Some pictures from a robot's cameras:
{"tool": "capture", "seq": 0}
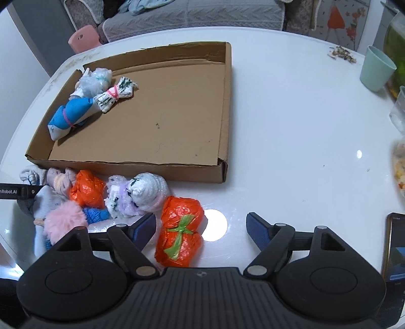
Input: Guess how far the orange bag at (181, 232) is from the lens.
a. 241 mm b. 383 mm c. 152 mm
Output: c. 152 mm
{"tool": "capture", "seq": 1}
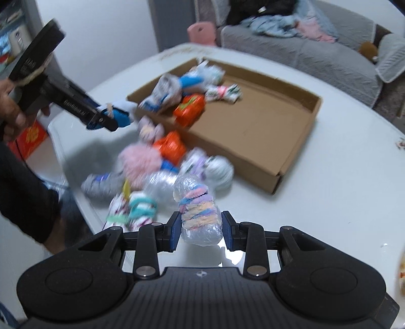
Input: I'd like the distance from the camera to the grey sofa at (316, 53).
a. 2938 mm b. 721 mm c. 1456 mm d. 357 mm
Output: b. 721 mm
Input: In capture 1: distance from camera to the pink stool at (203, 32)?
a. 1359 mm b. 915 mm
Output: b. 915 mm
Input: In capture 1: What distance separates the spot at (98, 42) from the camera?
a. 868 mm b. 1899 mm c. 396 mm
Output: a. 868 mm
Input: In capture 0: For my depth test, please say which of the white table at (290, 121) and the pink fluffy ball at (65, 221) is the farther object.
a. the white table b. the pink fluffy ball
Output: a. the white table
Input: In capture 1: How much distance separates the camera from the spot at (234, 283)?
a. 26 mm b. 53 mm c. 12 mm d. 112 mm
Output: b. 53 mm
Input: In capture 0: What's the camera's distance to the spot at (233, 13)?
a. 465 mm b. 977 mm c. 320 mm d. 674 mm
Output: d. 674 mm
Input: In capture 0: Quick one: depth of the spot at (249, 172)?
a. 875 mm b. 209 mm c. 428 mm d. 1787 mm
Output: b. 209 mm
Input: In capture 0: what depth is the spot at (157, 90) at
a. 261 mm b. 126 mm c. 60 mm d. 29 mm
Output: a. 261 mm
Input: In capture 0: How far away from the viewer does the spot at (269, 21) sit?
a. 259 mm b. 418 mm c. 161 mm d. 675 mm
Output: d. 675 mm
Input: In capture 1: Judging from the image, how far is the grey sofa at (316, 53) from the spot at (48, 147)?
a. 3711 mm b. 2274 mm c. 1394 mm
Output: b. 2274 mm
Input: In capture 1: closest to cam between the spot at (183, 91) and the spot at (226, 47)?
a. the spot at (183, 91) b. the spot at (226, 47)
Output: a. the spot at (183, 91)
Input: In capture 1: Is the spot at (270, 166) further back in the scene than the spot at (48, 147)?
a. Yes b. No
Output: b. No
